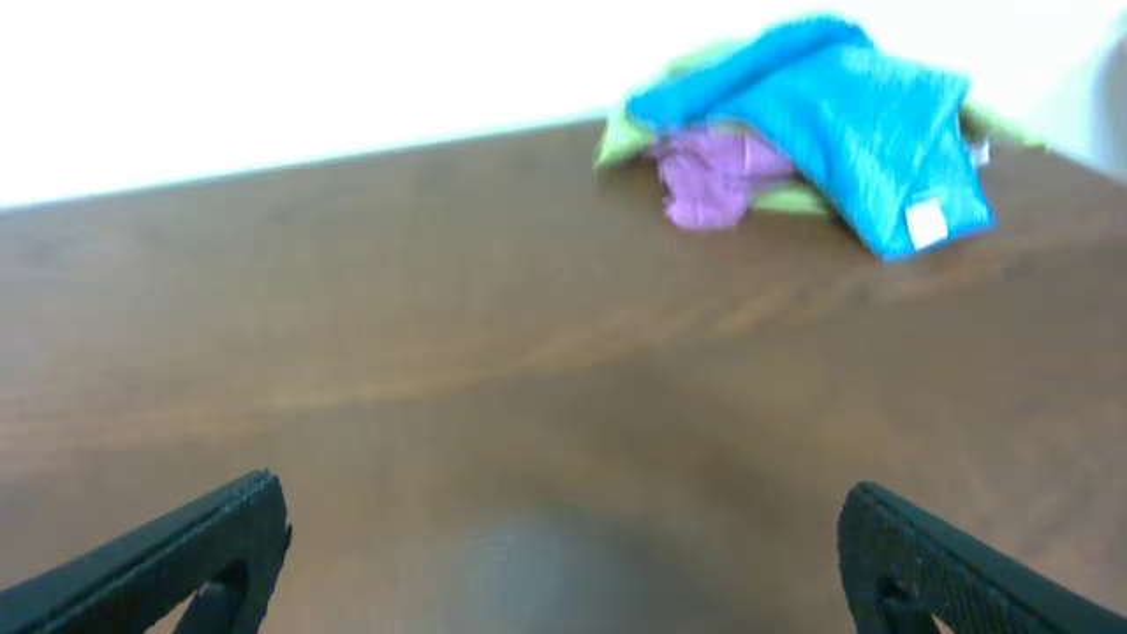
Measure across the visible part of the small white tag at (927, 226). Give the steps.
True size ≈ 3.0 cm
Endpoints: (919, 202), (933, 244)
Size in pixels = √((933 − 919)² + (244 − 202)²) = 44 px
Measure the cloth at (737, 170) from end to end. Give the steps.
True size ≈ 8.8 cm
Endpoints: (667, 189), (785, 158)
Size in pixels = √((785 − 667)² + (189 − 158)²) = 122 px
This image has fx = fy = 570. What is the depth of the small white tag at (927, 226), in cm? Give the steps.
Depth = focal length × true size / size in pixels = 570 × 3.0 / 44 = 38.9 cm
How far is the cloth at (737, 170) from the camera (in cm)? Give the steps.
Depth = focal length × true size / size in pixels = 570 × 8.8 / 122 = 41.1 cm
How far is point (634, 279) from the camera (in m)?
0.40
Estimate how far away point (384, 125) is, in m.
0.60
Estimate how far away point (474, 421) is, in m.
0.31
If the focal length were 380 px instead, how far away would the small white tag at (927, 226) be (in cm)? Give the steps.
Depth = focal length × true size / size in pixels = 380 × 3.0 / 44 = 25.9 cm
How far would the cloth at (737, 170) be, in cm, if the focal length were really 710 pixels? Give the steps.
Depth = focal length × true size / size in pixels = 710 × 8.8 / 122 = 51.2 cm
